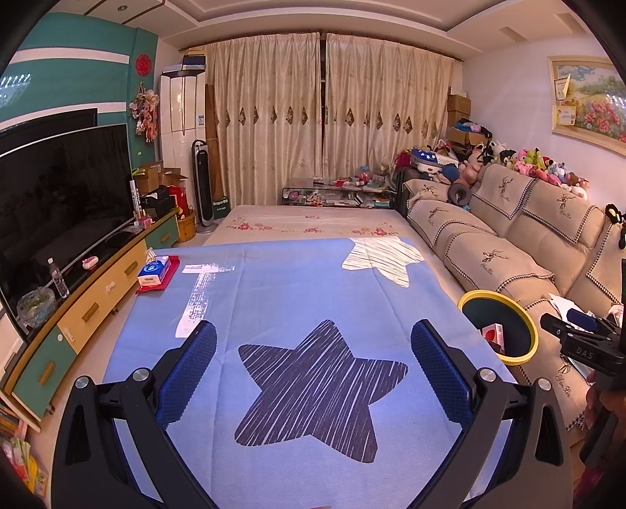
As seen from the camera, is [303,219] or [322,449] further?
[303,219]

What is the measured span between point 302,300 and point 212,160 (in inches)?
103.68

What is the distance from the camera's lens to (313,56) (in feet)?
6.787

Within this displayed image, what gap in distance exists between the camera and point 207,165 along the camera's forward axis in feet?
7.186

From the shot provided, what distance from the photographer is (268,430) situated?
0.210 m

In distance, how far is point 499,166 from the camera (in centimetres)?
160.1

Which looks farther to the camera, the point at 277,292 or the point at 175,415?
the point at 277,292

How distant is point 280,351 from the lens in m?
0.314

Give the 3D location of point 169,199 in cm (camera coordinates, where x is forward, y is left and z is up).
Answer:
(189.9, 130.4, 54.4)

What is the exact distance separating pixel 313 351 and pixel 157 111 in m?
2.695

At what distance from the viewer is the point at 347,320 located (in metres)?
0.369

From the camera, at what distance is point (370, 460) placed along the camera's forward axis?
179mm

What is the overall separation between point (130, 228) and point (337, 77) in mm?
2648

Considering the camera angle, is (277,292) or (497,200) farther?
(497,200)

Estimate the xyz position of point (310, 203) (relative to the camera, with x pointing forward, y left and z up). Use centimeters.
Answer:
(261.3, 0.9, 60.2)

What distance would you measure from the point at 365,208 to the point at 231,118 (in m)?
1.914

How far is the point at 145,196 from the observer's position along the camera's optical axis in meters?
1.664

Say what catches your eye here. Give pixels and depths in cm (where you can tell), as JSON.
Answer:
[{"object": "red mat", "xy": [171, 270], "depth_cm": 46.1}, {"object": "TV", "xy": [58, 195]}, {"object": "blue tablecloth", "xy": [297, 281], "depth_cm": 45.6}, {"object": "red-and-white box", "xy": [493, 336], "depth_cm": 45.4}, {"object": "bin", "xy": [472, 297], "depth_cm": 49.2}]
